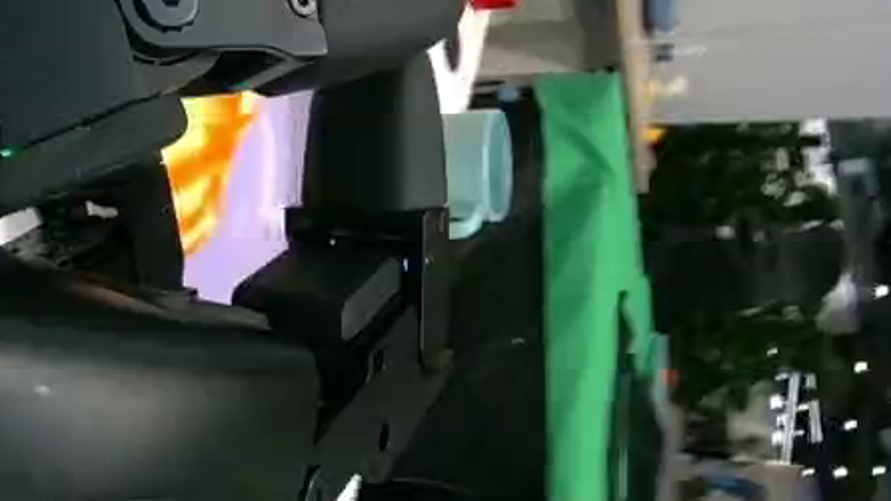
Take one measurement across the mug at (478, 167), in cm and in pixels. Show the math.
Physical span: about 8.1 cm
Endpoints: (476, 110), (482, 226)
Span in the image = sqrt((482 - 476)^2 + (226 - 110)^2) = 116 px
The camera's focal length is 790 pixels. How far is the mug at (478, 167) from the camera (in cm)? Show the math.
Depth = focal length * physical span / span in the image = 790 * 8.1 / 116 = 55.2 cm
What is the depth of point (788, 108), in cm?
260.4
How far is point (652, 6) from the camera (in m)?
2.385
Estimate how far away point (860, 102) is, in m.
2.512
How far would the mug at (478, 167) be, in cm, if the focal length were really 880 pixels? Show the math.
Depth = focal length * physical span / span in the image = 880 * 8.1 / 116 = 61.4 cm
